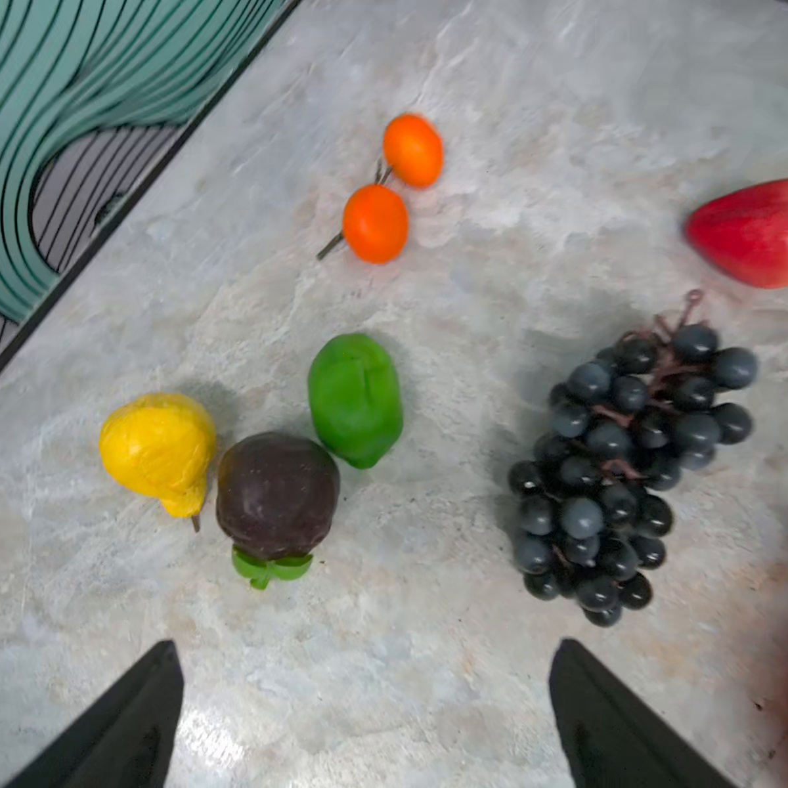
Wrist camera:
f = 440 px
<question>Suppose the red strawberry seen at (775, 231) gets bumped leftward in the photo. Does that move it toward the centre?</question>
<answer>yes</answer>
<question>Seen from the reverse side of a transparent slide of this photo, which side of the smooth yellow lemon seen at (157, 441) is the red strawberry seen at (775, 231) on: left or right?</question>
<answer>left</answer>
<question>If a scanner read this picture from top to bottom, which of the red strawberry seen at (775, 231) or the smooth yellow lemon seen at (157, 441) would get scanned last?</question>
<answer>the smooth yellow lemon</answer>
